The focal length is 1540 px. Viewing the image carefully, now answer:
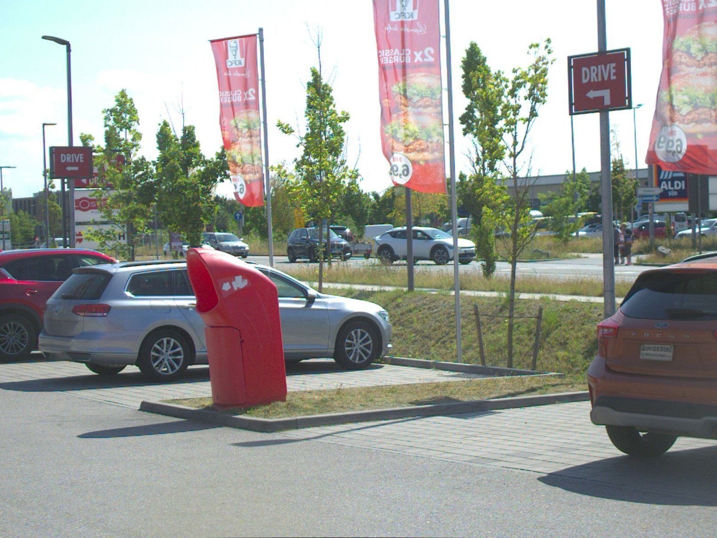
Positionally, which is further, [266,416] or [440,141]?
[440,141]

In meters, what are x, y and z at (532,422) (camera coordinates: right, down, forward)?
(1.57, 1.38, 13.93)

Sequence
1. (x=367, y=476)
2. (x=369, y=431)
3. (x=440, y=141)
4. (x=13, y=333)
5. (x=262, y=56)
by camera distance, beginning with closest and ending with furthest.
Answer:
(x=367, y=476)
(x=369, y=431)
(x=13, y=333)
(x=440, y=141)
(x=262, y=56)

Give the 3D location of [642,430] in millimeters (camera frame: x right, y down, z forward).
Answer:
(1906, 1072, 10339)

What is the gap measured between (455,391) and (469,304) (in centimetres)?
1786

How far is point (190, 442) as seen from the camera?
12.6 m

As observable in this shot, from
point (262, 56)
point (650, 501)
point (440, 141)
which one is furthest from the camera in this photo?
point (262, 56)

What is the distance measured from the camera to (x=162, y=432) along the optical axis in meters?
13.4

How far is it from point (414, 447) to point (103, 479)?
2.71m

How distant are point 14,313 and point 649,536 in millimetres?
15664

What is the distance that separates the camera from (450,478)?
34.1 ft

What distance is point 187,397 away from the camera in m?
16.7

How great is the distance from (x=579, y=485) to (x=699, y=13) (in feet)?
47.1

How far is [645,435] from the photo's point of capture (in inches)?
429

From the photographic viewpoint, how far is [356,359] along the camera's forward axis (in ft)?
65.3

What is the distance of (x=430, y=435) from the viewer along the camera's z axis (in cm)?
1298

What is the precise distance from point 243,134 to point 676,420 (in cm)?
2663

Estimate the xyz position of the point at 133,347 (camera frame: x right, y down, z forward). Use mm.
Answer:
(-2657, 919, 18110)

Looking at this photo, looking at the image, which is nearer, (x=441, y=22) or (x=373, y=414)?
(x=373, y=414)

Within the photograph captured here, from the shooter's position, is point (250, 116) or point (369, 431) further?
point (250, 116)

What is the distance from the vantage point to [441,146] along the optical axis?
29.0m

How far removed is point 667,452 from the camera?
11024mm

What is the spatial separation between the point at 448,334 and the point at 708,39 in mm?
11141
